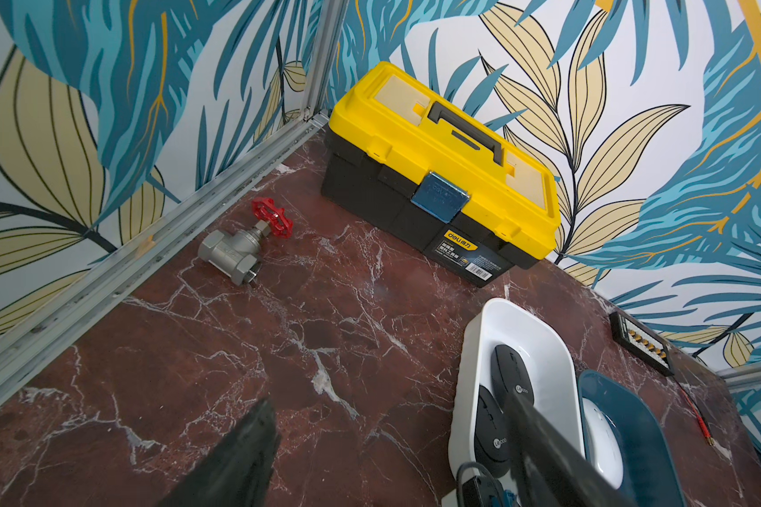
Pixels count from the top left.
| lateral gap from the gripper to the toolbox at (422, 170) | 1.7 inches right |
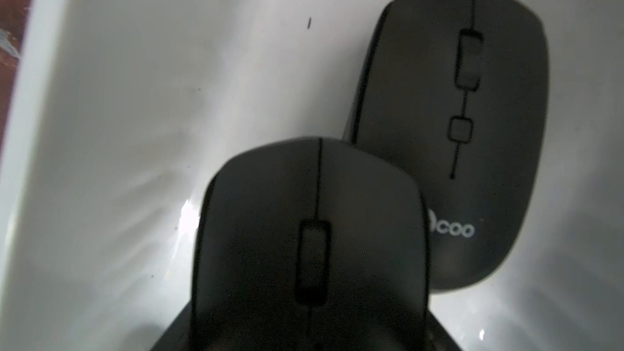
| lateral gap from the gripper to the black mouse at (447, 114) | 1.7 inches right |
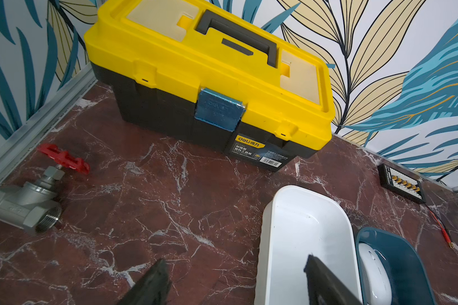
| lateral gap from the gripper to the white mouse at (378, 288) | 10.4 inches right |
